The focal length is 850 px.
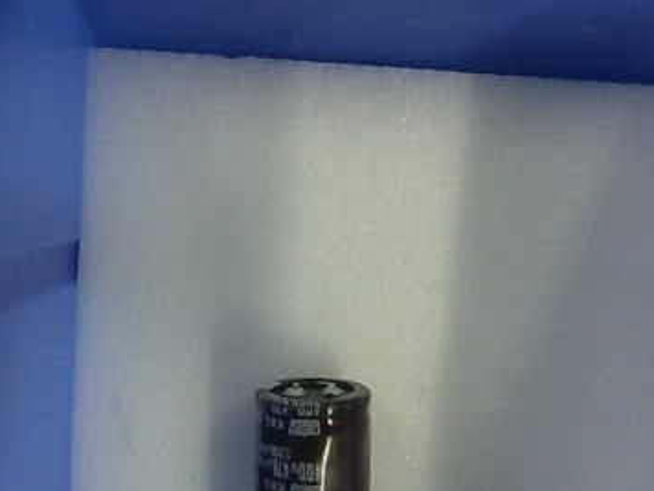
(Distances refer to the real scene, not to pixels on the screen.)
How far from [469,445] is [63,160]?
13.7 cm

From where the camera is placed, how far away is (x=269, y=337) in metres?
0.240

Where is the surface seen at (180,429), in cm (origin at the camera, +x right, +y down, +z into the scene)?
(-4.2, 5.2, 24.2)

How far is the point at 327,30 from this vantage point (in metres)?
0.219

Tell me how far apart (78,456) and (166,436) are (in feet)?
0.085

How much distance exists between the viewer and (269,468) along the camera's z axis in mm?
209

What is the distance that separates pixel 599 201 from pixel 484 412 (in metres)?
0.068

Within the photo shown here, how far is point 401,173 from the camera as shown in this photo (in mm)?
236

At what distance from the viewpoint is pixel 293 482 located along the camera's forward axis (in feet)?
0.676

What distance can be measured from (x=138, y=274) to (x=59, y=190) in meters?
0.034

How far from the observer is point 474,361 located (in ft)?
0.792

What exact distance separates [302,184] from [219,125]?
0.028 m

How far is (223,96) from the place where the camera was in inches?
9.23

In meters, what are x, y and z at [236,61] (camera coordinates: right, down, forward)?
(-0.025, -0.051, 0.234)

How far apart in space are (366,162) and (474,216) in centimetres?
3.4

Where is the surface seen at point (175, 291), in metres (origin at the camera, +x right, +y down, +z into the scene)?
(-0.043, 0.013, 0.239)

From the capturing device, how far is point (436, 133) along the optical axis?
0.235 metres

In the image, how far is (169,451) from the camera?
243 millimetres
